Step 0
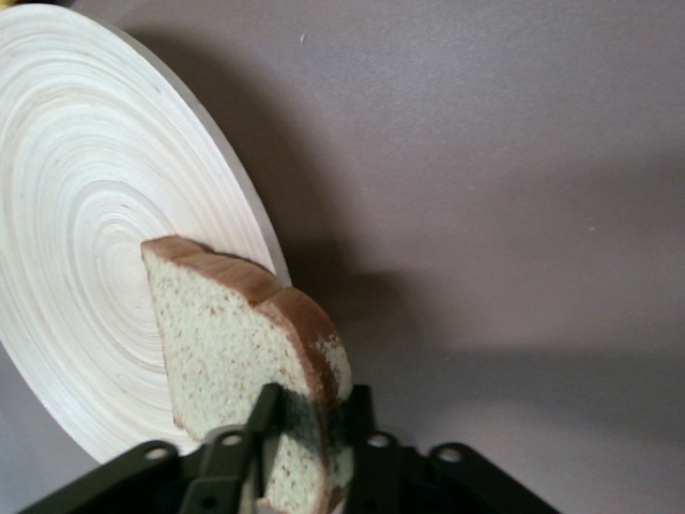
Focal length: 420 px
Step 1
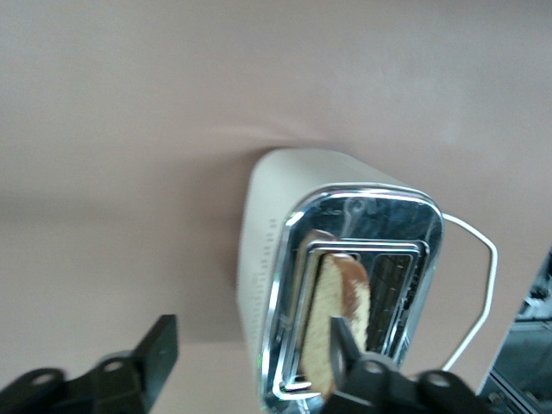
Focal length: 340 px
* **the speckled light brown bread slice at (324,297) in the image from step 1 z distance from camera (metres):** 0.266
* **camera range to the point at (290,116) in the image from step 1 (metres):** 0.401
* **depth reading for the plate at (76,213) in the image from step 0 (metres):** 0.272
